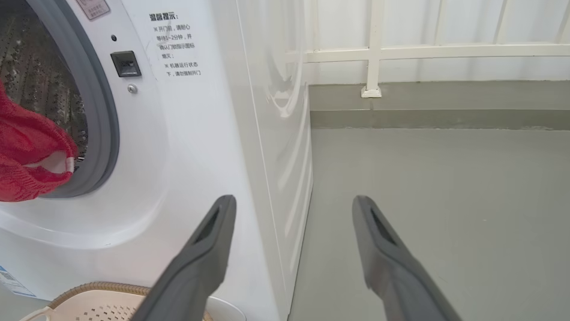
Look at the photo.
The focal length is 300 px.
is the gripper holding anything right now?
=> no, it's empty
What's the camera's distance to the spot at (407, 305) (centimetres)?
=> 6.6 centimeters.
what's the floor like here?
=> smooth, plain grey floor
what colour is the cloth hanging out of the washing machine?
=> red
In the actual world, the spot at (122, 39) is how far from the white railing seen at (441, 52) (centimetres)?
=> 111.0 centimeters.
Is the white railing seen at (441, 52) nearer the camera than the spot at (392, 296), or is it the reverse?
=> The spot at (392, 296).
